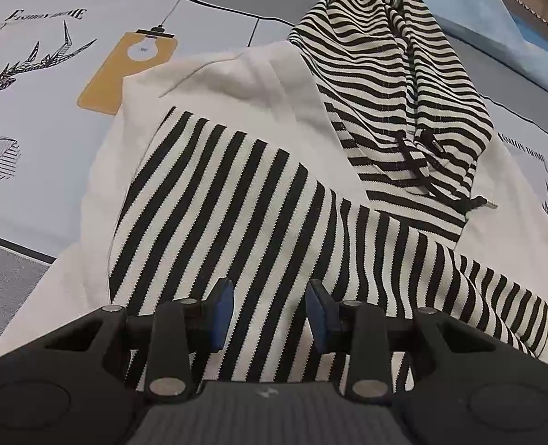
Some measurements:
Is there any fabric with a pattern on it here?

Yes, striped fabric.

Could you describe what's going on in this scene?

Clothing or fabric in plain off-white and black-and-white stripes is spread over a grey printed surface. A tan tag-like shape shows near the upper left, and a knotted tie of striped cloth lies toward the upper right. Two dark gripper fingers reach in from the bottom edge.

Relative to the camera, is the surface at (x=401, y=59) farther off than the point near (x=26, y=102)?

Yes.

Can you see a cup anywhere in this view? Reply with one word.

No

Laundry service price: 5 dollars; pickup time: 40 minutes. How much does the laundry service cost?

5 dollars

